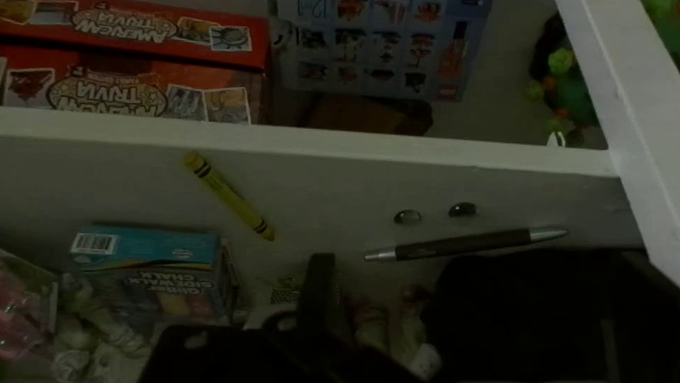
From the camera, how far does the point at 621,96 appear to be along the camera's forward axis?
0.29 m

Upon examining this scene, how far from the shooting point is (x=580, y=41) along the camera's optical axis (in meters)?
0.34

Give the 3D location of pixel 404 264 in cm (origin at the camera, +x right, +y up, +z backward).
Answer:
(4.7, -5.4, -37.2)

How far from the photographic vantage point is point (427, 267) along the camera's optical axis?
0.37m

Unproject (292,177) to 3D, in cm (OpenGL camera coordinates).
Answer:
(-2.7, 0.8, -29.9)

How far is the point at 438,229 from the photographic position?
0.34 meters

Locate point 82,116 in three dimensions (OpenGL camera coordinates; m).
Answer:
(-0.140, 0.041, -0.293)

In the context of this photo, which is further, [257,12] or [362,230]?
[257,12]

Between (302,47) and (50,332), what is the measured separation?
316 mm

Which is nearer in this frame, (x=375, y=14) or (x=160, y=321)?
(x=160, y=321)

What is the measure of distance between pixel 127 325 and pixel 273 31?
0.28 meters

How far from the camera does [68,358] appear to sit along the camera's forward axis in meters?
0.40

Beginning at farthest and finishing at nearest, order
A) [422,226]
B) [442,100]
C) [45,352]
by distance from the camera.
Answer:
[442,100] > [45,352] > [422,226]

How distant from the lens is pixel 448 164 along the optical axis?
11.28 inches

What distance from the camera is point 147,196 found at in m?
0.32

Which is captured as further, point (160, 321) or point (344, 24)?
point (344, 24)

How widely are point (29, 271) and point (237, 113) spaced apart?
0.22m

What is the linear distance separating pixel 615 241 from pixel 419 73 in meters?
0.25

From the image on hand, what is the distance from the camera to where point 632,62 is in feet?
1.00

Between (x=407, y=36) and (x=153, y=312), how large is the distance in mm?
318

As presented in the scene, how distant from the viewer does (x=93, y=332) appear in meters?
0.42

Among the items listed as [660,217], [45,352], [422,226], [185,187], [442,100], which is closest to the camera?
[660,217]

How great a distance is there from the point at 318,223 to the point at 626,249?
21.5 centimetres
